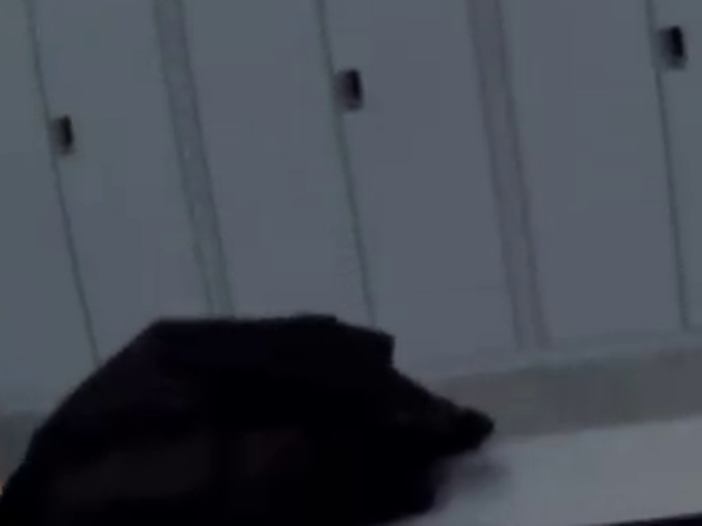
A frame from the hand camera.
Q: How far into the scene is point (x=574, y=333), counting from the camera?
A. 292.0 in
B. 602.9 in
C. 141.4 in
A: C. 141.4 in
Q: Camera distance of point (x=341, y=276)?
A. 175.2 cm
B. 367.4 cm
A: B. 367.4 cm
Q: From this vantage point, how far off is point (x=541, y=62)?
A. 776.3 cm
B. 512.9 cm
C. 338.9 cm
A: C. 338.9 cm
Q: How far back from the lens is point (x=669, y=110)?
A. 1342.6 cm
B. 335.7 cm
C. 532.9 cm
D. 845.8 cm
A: B. 335.7 cm
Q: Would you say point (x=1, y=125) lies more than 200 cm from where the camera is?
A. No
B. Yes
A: B. Yes
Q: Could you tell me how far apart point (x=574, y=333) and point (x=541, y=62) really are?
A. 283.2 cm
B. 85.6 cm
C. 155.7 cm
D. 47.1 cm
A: B. 85.6 cm
